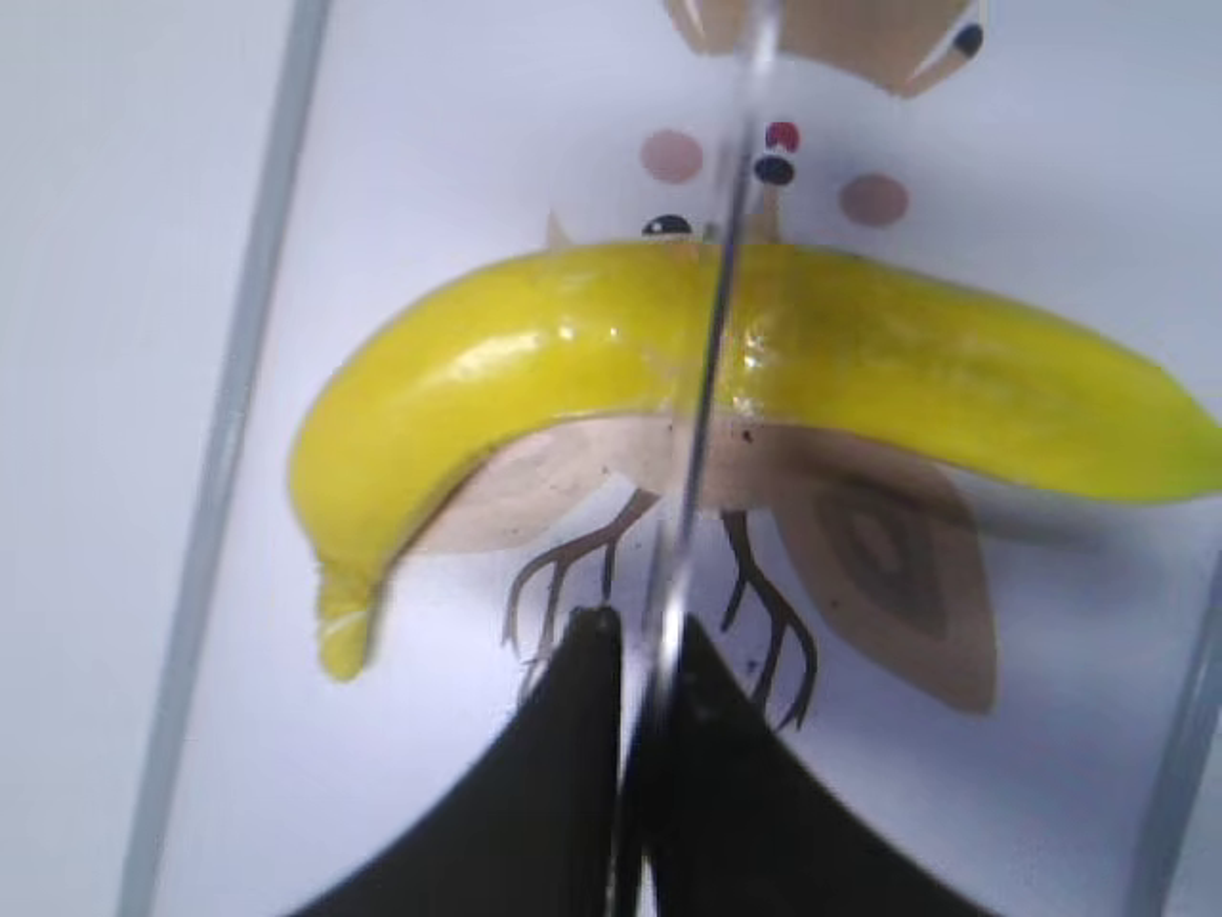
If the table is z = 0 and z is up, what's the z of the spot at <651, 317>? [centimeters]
Its height is 3.4cm.
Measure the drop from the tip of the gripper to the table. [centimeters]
I'd estimate 7.8cm.
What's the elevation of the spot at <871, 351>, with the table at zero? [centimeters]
It's 3.2cm up.
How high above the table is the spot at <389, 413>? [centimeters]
It's 3.7cm up.
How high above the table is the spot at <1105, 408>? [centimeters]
It's 2.9cm up.
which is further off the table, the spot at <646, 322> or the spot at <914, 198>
The spot at <646, 322> is higher.
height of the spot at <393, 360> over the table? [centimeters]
It's 3.6cm up.
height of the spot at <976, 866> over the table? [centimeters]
Its height is 0.0cm.
